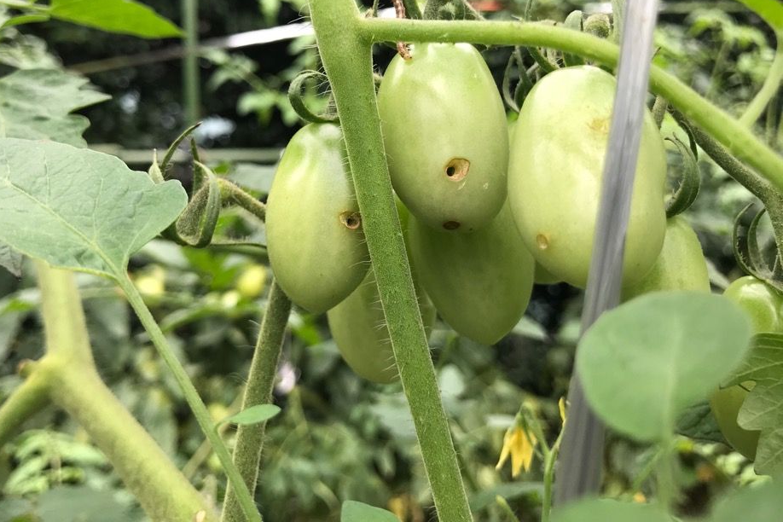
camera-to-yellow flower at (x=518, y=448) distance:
43.0 cm
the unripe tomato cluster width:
10.9 cm
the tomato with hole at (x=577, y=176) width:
4.1 cm
